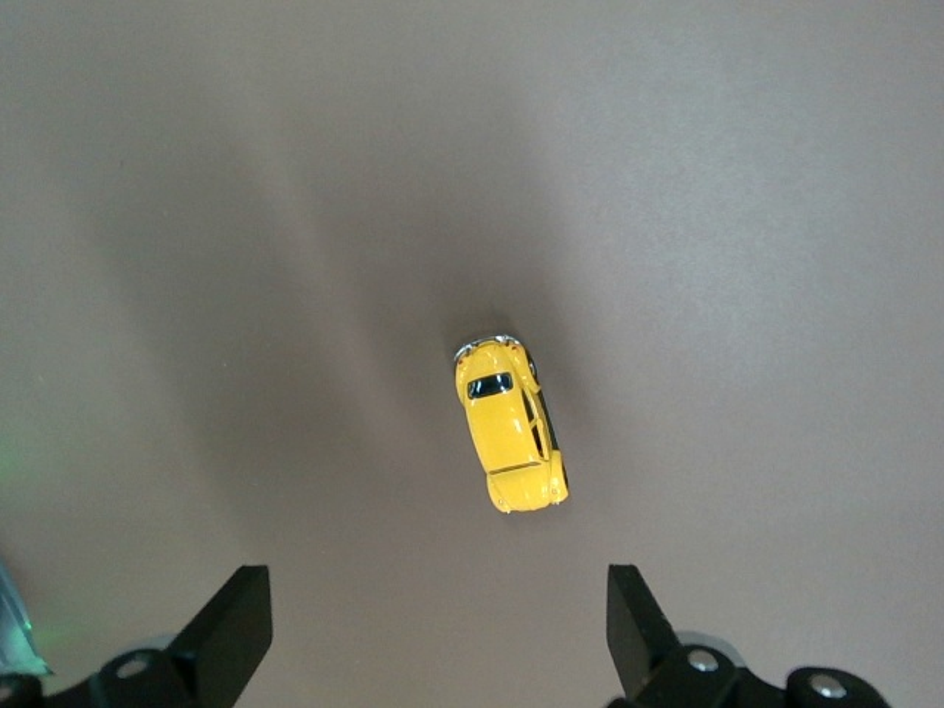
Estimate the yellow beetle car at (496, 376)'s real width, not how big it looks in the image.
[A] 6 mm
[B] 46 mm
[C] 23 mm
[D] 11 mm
B

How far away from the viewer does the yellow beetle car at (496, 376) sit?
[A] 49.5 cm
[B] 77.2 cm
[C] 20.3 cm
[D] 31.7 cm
D

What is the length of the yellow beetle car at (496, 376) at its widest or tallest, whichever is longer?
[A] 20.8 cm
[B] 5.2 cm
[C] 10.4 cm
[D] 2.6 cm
C

